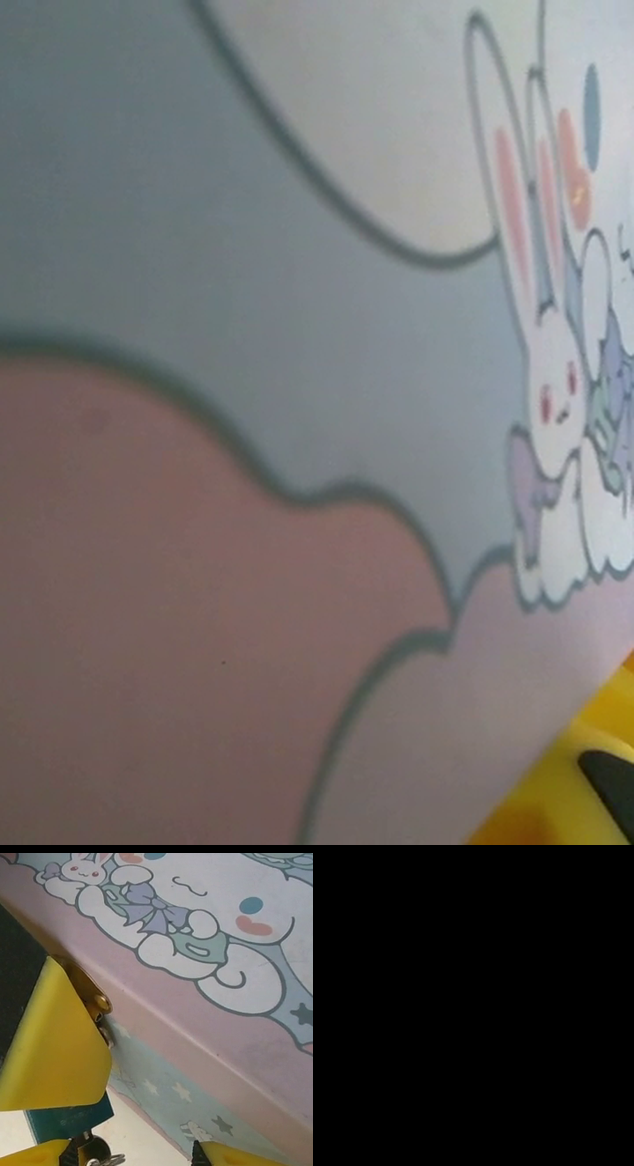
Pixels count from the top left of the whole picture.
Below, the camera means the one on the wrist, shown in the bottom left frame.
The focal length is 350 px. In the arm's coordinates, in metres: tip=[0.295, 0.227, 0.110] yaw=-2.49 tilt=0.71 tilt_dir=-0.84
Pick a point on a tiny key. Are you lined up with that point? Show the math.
Tiny key: pixel (95, 1158)
Going straight down, the gripper lands at: (146, 1138)
Gap right in the image ≈ -0.014 m
Gap up in the image ≈ -0.002 m
Image right, in the arm's axes = (cos(yaw), sin(yaw)) = (cos(-2.49), sin(-2.49)) = (-0.795, -0.606)
Image up, in the arm's axes = (-sin(yaw), cos(yaw)) = (0.606, -0.795)
Move = gap right × image right + gap up × image up = -0.014 × (-0.795, -0.606) + (-0.002) × (0.606, -0.795) = (0.010, 0.010) m
New position = tip + move = (0.295, 0.227) + (0.010, 0.010) = (0.305, 0.237) m
Distance to move = √(0.010² + 0.010²) = 0.014 m
Lined up (within 0.02 m)? 0.014 < 0.02, so yes
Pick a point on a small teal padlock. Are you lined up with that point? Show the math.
Small teal padlock: pixel (71, 1120)
Going straight down, the gripper lands at: (146, 1138)
Gap right in the image ≈ -0.020 m
Gap up in the image ≈ 0.010 m
Image right, in the arm's axes = (cos(yaw), sin(yaw)) = (cos(-2.49), sin(-2.49)) = (-0.795, -0.606)
Image up, in the arm's axes = (-sin(yaw), cos(yaw)) = (0.606, -0.795)
Move = gap right × image right + gap up × image up = -0.020 × (-0.795, -0.606) + 0.010 × (0.606, -0.795) = (0.022, 0.004) m
New position = tip + move = (0.295, 0.227) + (0.022, 0.004) = (0.317, 0.231) m
Distance to move = √(0.022² + 0.004²) = 0.022 m
Lined up (within 0.02 m)? 0.022 ≥ 0.02, so no
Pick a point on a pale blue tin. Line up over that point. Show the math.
Pale blue tin: pixel (247, 954)
Going straight down, the gripper lands at: (146, 1138)
Gap right in the image ≈ 0.028 m
Gap up in the image ≈ 0.048 m
Image right, in the arm's axes = (cos(yaw), sin(yaw)) = (cos(-2.49), sin(-2.49)) = (-0.795, -0.606)
Image up, in the arm's axes = (-sin(yaw), cos(yaw)) = (0.606, -0.795)
Move = gap right × image right + gap up × image up = 0.028 × (-0.795, -0.606) + 0.048 × (0.606, -0.795) = (0.007, -0.055) m
New position = tip + move = (0.295, 0.227) + (0.007, -0.055) = (0.302, 0.172) m
Distance to move = √(0.007² + (-0.055)²) = 0.055 m
Lined up before moving (within 0.02 m)? 0.055 ≥ 0.02, so no
